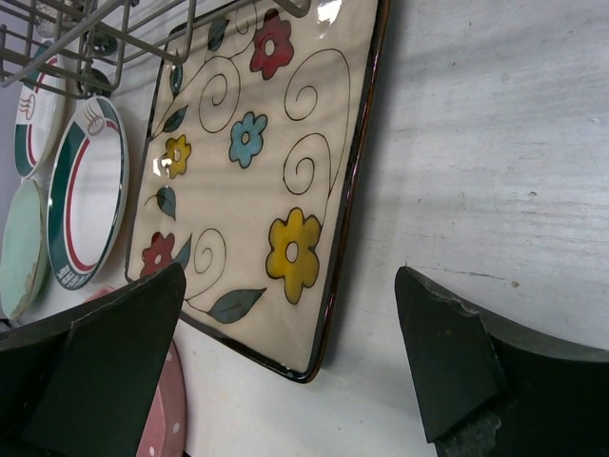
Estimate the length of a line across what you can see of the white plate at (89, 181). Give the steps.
Actual span ≈ 19.2 cm
Edges: (72, 288), (103, 97)
Span in pixels = √((103 − 72)² + (288 − 97)²) = 193 px
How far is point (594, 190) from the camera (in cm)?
12.7
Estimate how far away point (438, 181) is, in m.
0.16
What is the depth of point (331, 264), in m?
0.17
